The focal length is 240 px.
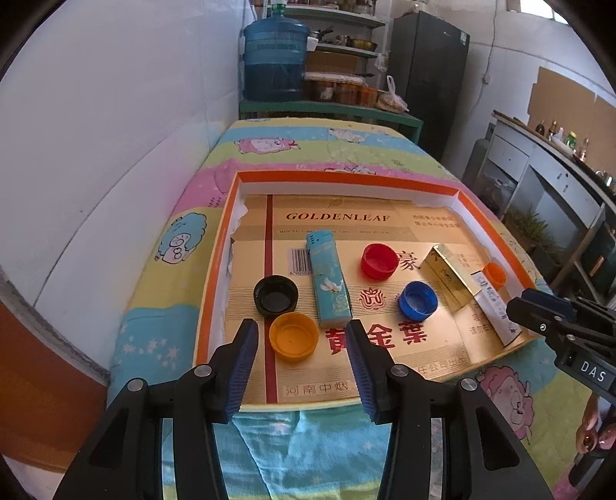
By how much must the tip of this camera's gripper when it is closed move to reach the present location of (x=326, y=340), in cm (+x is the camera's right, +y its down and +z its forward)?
(1.5, 1.6, 2.0)

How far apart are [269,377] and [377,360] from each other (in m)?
0.074

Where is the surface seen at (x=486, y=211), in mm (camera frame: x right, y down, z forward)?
(317, -90, 317)

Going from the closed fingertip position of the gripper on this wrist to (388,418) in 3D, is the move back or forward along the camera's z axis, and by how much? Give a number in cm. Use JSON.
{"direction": "back", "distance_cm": 6.9}

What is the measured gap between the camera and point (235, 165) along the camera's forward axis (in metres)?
0.321

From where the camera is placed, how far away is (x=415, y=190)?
0.273 meters

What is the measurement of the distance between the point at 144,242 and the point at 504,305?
34.7 cm

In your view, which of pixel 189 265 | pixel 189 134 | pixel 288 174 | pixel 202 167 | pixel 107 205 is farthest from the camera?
pixel 202 167

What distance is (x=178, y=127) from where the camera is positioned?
0.249 meters

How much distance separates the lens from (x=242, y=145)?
1.305 ft

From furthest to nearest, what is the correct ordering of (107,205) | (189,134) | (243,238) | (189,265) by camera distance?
(189,134) > (243,238) > (189,265) > (107,205)

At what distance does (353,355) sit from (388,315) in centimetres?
7.5

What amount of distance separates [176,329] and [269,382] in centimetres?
7.4

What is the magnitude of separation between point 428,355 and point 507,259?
167mm

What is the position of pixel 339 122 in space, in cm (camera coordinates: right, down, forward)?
(10.3, -40.4, 59.3)

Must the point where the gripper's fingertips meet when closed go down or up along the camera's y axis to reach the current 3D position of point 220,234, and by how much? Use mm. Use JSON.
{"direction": "up", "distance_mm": 57}

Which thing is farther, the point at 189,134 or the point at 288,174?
the point at 189,134

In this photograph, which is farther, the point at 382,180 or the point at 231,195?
the point at 382,180

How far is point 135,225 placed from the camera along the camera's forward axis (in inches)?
6.87

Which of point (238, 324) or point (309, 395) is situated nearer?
point (309, 395)

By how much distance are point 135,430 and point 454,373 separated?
7.11 inches

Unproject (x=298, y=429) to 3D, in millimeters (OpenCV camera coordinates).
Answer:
(-3, 93, 110)

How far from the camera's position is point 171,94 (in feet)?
0.679

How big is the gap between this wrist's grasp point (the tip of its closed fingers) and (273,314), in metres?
0.028

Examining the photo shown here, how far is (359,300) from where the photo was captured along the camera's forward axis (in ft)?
0.567

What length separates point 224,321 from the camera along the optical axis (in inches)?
6.01

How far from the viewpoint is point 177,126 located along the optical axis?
0.806ft
